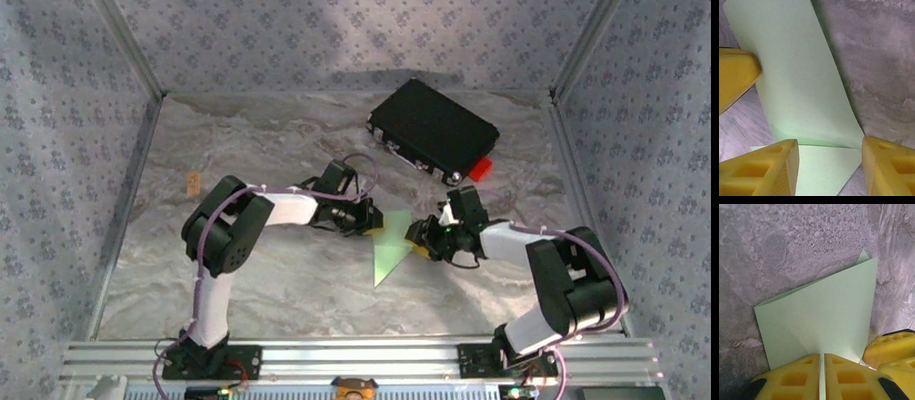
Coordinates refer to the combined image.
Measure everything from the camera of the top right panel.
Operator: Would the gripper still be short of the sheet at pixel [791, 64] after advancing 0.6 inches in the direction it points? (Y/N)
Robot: Y
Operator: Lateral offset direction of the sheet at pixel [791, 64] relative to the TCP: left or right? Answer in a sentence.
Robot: To grasp the sheet at pixel [791, 64], the jaws have to slide left.
